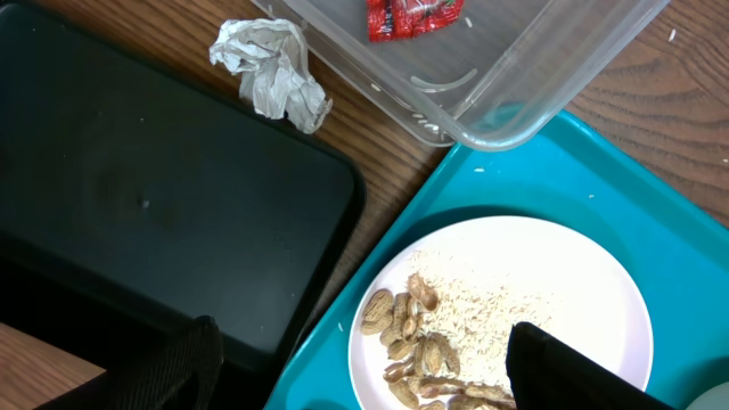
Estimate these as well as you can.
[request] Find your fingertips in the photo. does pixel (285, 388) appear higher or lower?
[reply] In the photo, pixel (285, 388) appears lower than the fingertips.
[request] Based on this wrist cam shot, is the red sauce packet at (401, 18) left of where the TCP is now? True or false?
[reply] false
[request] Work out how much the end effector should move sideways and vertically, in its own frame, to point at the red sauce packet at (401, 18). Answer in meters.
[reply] You'd move 0.020m to the right and 0.075m up.
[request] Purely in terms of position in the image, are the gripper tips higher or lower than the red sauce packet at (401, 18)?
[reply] The gripper tips are lower in the image.
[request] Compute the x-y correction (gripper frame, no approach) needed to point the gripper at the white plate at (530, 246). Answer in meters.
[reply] Shift 0.102m to the right and 0.051m down.
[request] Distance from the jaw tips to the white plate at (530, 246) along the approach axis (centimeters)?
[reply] About 12.4cm, forward only.
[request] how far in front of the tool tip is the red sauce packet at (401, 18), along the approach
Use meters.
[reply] Around 0.149m forward.
